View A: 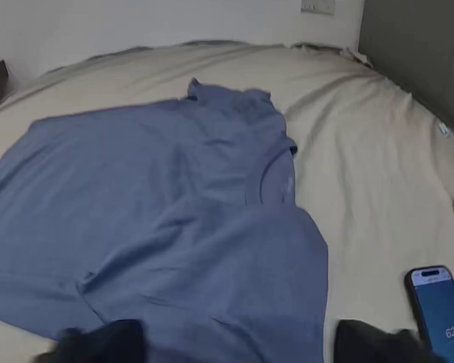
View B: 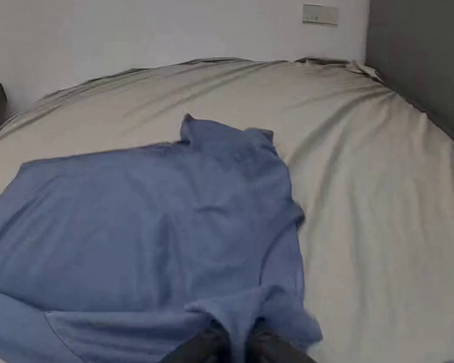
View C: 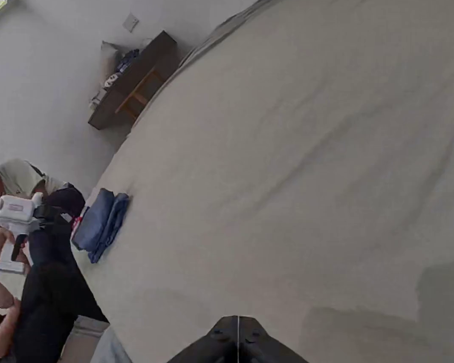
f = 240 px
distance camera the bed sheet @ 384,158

It's about 17.8 centimetres away.

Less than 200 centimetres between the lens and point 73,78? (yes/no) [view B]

yes

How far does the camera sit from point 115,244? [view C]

I'd say 47.1 centimetres.

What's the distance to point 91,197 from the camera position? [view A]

The camera is 30.6 centimetres from point 91,197.

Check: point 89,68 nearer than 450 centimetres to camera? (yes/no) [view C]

yes

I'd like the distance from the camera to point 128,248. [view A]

Close to 23.1 centimetres.

